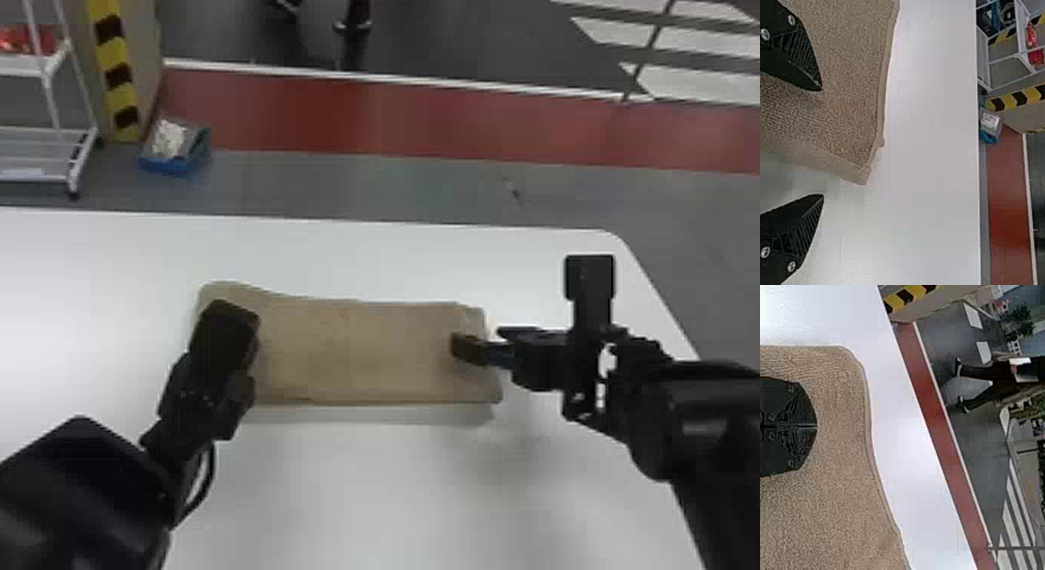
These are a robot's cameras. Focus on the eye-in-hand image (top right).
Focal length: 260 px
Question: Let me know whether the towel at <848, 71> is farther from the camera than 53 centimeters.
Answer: Nope

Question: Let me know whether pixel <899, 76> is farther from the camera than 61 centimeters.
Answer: Nope

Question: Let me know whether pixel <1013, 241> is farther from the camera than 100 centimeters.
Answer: Yep

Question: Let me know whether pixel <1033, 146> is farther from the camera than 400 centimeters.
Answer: Nope

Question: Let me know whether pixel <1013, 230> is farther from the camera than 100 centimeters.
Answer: Yep

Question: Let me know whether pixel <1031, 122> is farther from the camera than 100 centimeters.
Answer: Yep

